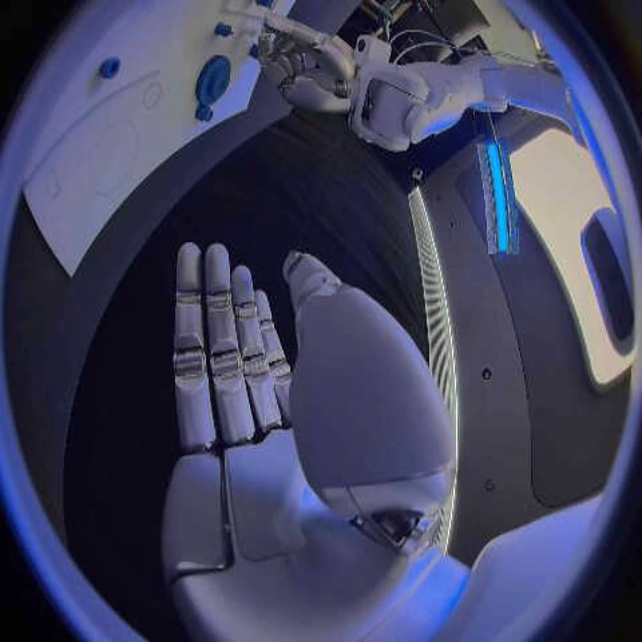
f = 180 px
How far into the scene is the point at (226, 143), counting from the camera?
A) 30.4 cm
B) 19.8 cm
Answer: A
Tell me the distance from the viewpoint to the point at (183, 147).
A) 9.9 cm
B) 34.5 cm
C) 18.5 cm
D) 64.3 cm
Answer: C
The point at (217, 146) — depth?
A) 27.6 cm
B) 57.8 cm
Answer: A
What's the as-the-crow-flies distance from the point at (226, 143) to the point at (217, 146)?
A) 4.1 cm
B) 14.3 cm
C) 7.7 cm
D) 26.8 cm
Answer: A
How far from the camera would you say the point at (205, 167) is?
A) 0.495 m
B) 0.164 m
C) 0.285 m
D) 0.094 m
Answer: C
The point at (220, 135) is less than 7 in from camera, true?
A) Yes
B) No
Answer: B
